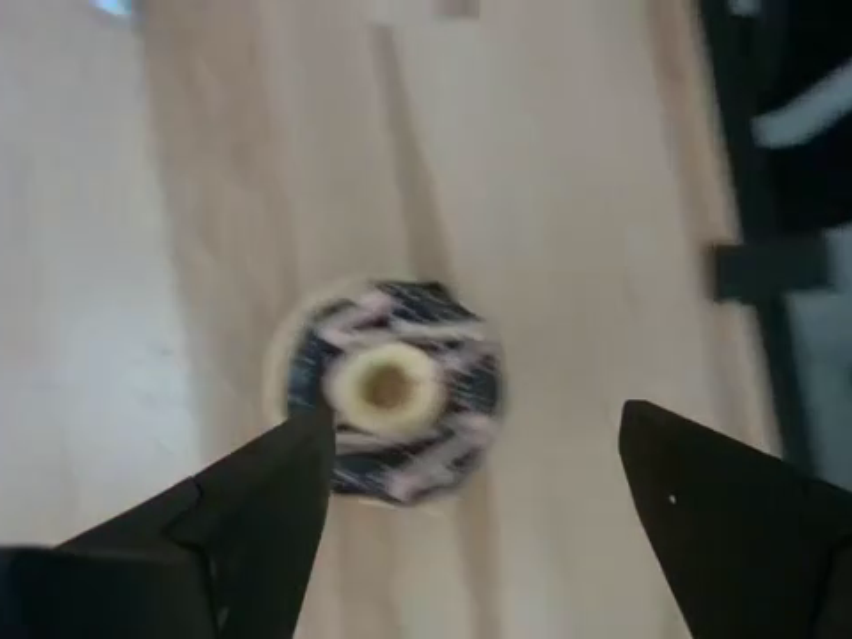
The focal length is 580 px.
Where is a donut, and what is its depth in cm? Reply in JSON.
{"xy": [384, 354], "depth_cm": 20.2}
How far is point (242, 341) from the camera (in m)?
0.220
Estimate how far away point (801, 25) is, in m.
0.262
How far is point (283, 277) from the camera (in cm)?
22.4
